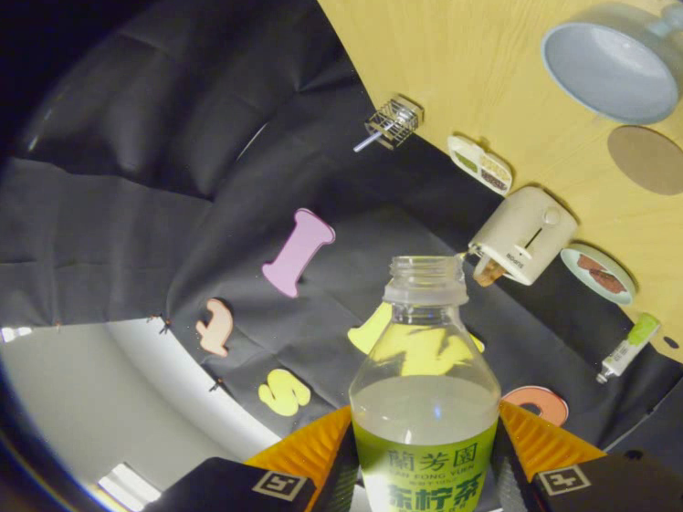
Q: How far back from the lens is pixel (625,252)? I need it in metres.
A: About 0.362 metres.
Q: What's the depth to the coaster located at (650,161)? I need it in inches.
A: About 6.6 inches.
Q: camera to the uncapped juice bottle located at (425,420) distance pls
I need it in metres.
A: About 0.078 metres.
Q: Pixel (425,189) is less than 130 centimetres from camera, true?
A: Yep.
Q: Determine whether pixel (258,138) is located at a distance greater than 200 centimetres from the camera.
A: Nope.
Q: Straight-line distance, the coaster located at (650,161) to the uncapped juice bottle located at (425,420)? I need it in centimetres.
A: About 37.0 centimetres.
